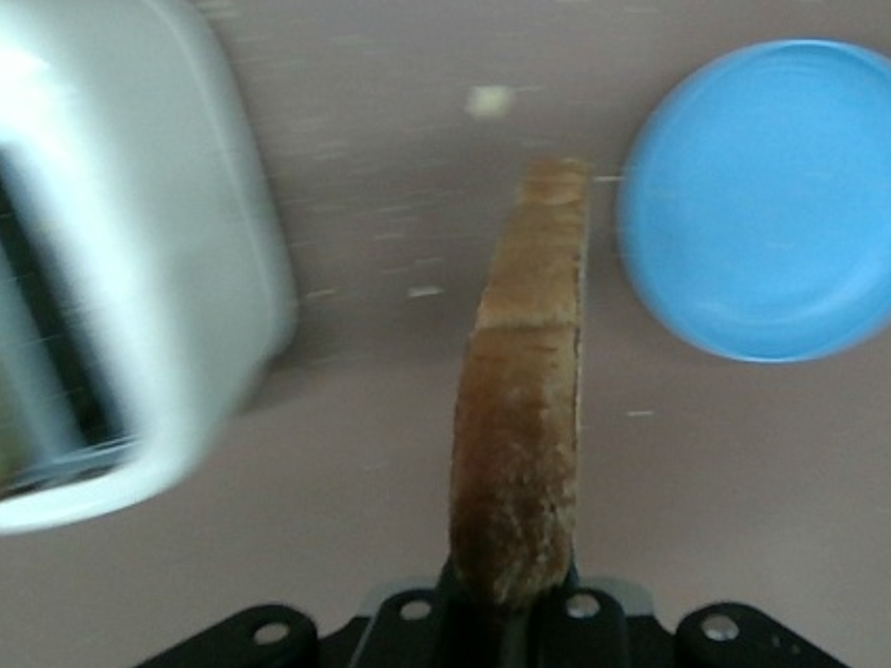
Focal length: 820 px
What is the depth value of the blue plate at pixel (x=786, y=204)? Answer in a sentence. In this image, the depth of the blue plate at pixel (x=786, y=204) is roughly 502 mm.
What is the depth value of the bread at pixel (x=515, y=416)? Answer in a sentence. In this image, the depth of the bread at pixel (x=515, y=416) is roughly 120 mm.
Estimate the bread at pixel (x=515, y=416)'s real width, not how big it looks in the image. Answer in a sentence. The bread at pixel (x=515, y=416) is approximately 18 mm in width.
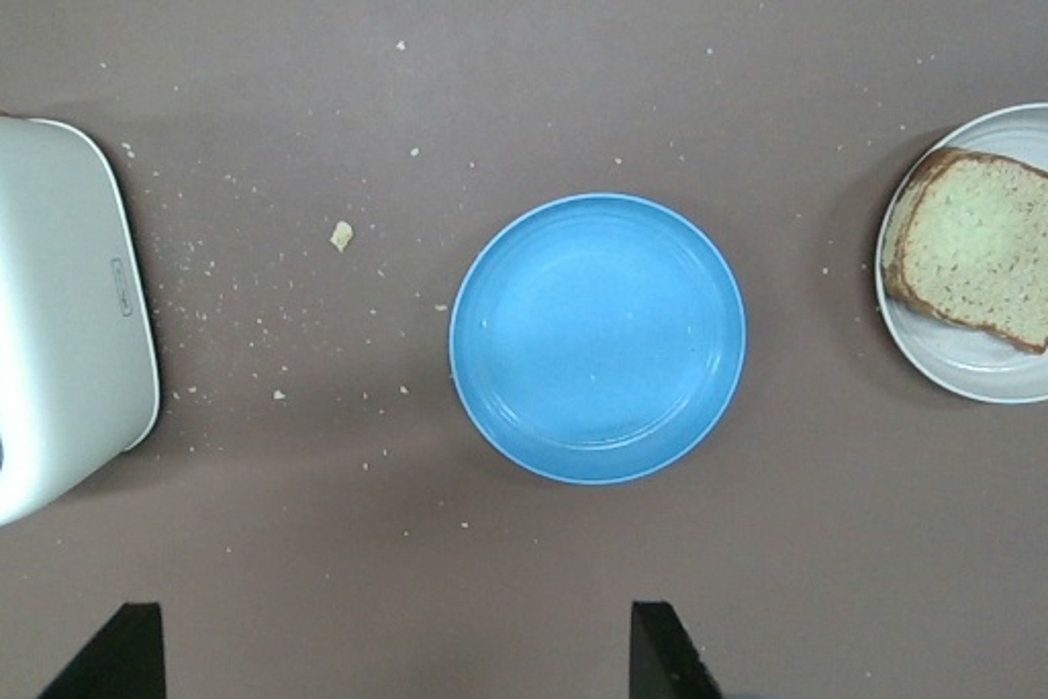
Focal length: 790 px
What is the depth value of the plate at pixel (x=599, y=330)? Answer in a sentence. In this image, the depth of the plate at pixel (x=599, y=330) is roughly 547 mm.
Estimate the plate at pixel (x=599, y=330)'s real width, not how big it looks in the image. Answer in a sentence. The plate at pixel (x=599, y=330) is approximately 198 mm in width.
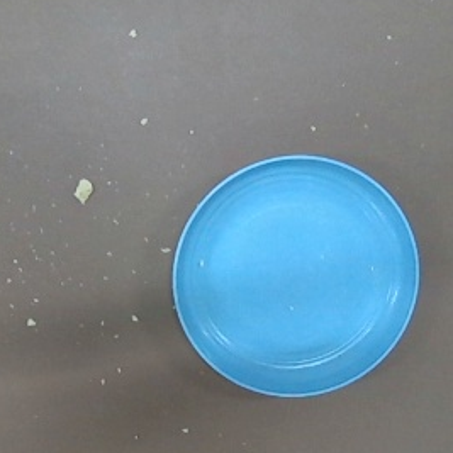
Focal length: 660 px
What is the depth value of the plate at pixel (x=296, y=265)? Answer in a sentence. In this image, the depth of the plate at pixel (x=296, y=265) is roughly 546 mm.
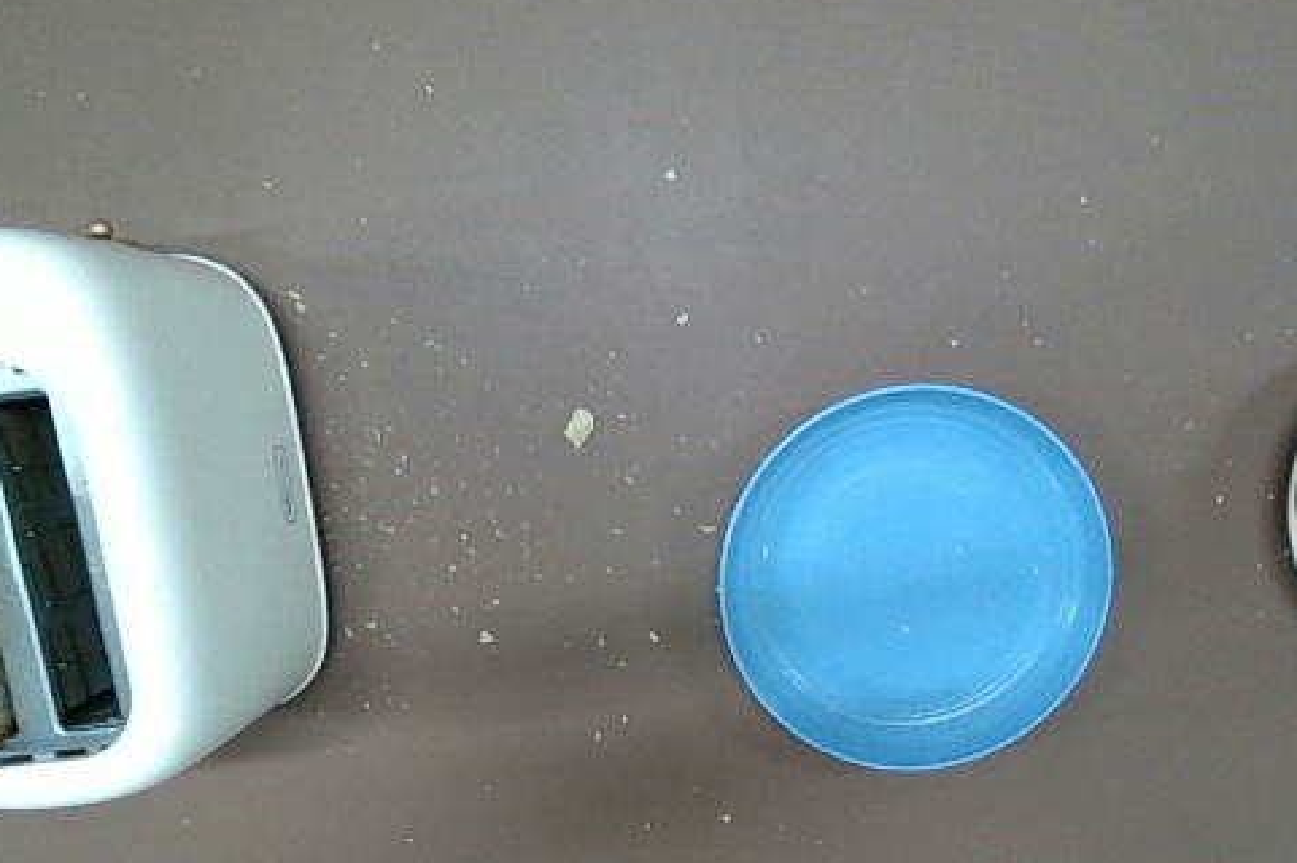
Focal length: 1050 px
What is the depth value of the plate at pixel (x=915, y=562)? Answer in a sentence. In this image, the depth of the plate at pixel (x=915, y=562) is roughly 542 mm.
